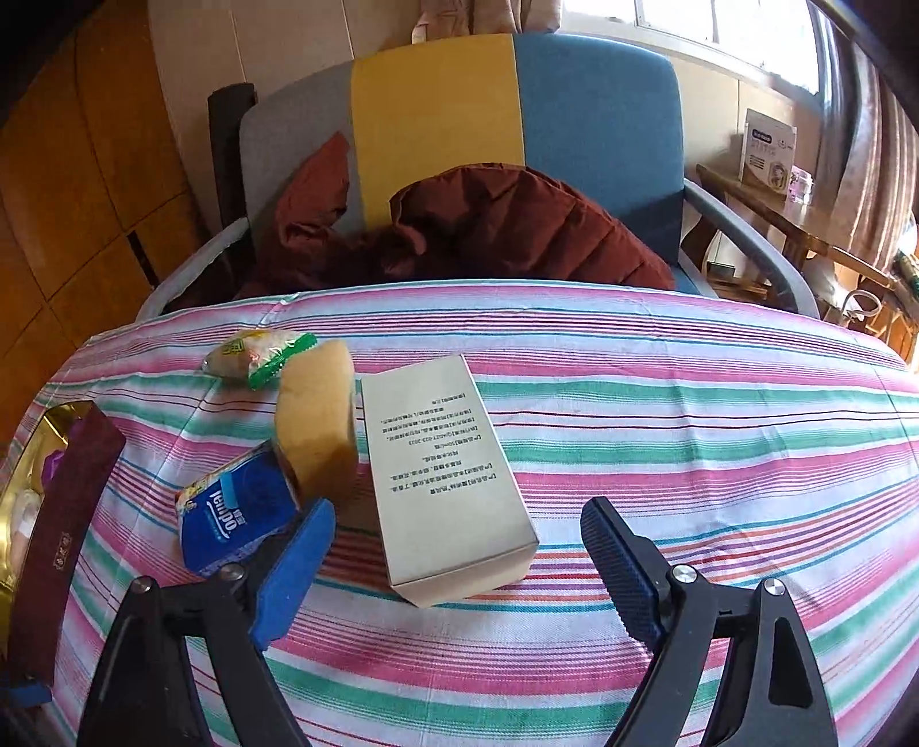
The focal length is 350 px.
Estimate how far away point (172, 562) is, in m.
0.145
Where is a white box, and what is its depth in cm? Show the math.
Pixel: (448, 477)
Edge pixels: (375, 497), (508, 463)
Apparent size = √((508 - 375)² + (497 - 463)²) = 137 px
True size ≈ 4.9 cm
Depth = focal length · true size / apparent size = 350 · 4.9 / 137 = 12.5 cm
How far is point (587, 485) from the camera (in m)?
0.168
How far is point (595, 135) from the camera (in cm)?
54.0
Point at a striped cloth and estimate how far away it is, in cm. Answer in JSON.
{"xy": [661, 426], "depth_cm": 18.4}
